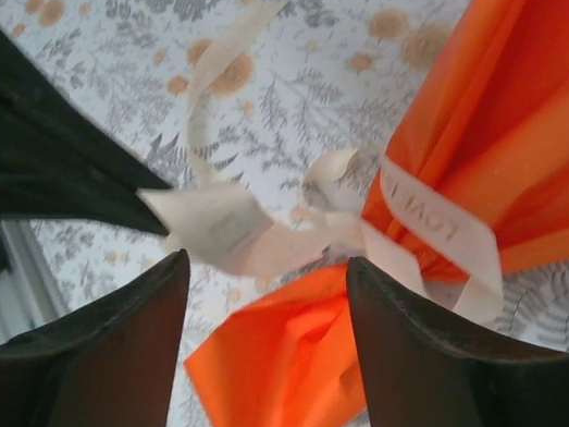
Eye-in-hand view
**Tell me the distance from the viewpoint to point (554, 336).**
260 mm

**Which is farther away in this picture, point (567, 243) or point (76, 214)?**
point (567, 243)

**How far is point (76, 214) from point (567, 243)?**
227 mm

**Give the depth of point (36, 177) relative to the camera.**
117 mm

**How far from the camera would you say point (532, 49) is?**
233 mm

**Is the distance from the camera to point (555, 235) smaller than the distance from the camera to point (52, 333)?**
no

